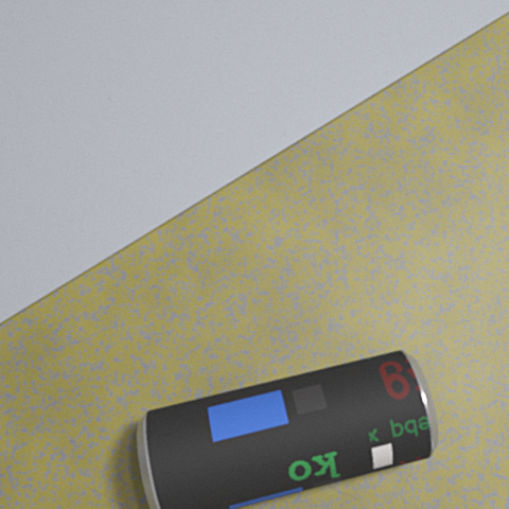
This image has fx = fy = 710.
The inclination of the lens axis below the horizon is 77°.
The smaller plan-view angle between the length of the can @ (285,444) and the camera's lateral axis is 13°.
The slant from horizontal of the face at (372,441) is 26°.
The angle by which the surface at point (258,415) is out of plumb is 63°.
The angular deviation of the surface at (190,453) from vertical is 83°.
